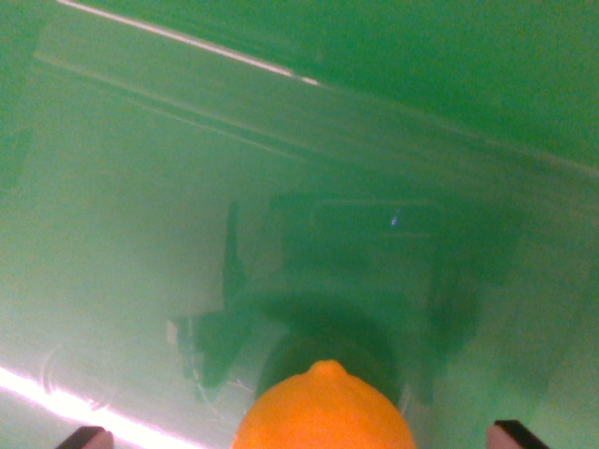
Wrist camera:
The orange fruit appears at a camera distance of fifteen centimetres.
